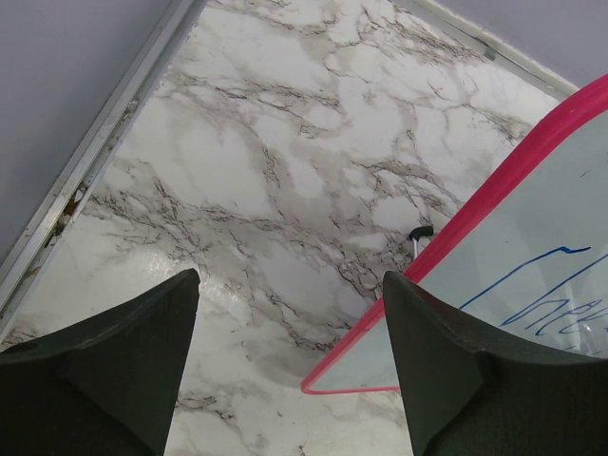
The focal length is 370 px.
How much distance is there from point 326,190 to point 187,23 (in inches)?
8.52

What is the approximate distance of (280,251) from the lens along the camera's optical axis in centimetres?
34.3

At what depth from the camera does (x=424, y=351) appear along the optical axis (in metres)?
0.10

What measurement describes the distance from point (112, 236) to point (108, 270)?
0.093 ft

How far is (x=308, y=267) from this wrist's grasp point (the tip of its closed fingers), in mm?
198

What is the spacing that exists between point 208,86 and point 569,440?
37.3 centimetres

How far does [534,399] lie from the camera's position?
0.172 ft

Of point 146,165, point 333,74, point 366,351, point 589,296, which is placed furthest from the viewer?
point 333,74

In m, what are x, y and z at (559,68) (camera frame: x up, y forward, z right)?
(0.219, 0.492, 0.337)

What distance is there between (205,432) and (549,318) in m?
0.26

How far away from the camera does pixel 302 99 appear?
38.0 cm

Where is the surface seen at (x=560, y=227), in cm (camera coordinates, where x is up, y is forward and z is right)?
(0.2, 12.7, 8.7)

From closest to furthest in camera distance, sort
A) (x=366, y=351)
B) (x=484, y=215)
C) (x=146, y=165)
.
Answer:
1. (x=484, y=215)
2. (x=366, y=351)
3. (x=146, y=165)

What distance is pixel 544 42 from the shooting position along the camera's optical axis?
46.9cm

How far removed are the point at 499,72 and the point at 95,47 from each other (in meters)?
0.45

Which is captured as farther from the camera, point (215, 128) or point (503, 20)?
point (503, 20)

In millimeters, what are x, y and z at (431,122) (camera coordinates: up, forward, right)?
(125, 419, 141)

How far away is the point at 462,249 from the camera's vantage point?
132 mm

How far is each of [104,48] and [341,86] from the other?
8.99 inches

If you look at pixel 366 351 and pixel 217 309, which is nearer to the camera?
pixel 366 351

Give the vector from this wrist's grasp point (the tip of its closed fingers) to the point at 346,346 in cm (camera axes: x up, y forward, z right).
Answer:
(-4.6, 6.5, 2.9)

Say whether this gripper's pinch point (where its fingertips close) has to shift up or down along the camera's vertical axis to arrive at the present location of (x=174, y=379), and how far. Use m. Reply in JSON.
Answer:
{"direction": "down", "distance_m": 0.029}

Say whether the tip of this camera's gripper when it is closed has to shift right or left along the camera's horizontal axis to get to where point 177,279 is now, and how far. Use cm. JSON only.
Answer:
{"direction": "left", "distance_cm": 3.9}

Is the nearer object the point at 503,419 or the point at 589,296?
the point at 503,419

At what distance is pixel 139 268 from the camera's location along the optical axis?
0.31 m

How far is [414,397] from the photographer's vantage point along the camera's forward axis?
10.7 cm

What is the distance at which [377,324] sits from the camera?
0.621 feet
